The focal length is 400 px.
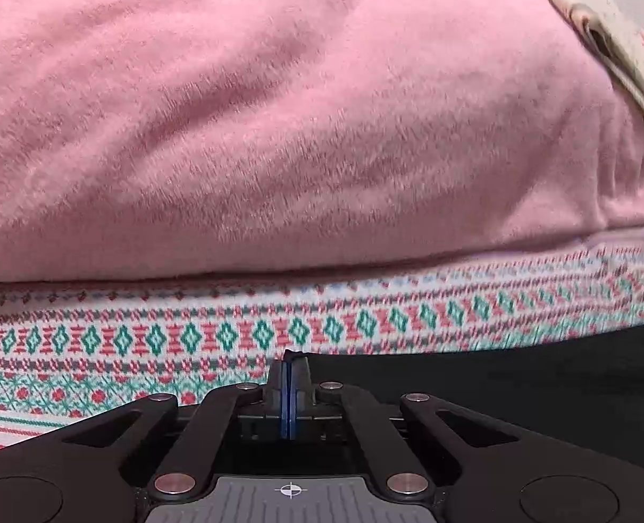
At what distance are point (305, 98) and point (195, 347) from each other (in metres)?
0.14

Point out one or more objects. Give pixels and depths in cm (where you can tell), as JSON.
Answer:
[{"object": "black fabric pants", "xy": [558, 409]}, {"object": "big soft pink fleece blanket", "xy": [239, 90], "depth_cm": 18.0}, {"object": "folded cream printed cloth", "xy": [611, 42]}]

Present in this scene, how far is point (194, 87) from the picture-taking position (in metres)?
0.17

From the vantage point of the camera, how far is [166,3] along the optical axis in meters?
0.17

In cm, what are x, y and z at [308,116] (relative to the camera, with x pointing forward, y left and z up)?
(18.8, 0.6, 7.2)

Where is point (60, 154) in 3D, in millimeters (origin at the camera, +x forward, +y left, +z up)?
(151, 121, 51)

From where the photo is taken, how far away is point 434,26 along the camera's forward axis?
215mm

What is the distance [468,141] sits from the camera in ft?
0.70

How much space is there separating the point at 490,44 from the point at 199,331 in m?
0.25

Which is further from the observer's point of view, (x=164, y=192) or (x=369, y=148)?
(x=369, y=148)

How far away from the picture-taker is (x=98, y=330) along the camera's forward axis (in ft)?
0.58

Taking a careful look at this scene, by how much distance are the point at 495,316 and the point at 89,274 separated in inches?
8.97

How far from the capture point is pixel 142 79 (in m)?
0.16

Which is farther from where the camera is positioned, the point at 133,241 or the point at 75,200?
the point at 133,241

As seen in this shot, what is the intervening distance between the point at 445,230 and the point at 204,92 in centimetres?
15.7

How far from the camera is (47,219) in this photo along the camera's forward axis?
15.6 cm

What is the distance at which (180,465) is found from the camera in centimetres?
6.2

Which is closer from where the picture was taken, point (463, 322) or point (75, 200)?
point (75, 200)
